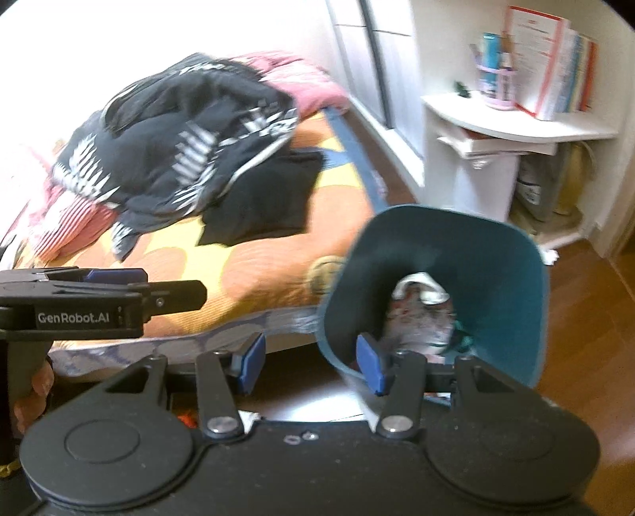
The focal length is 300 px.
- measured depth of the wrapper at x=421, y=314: 462 mm
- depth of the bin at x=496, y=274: 358 mm
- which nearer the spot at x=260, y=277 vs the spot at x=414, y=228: the spot at x=414, y=228
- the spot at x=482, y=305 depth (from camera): 416 mm
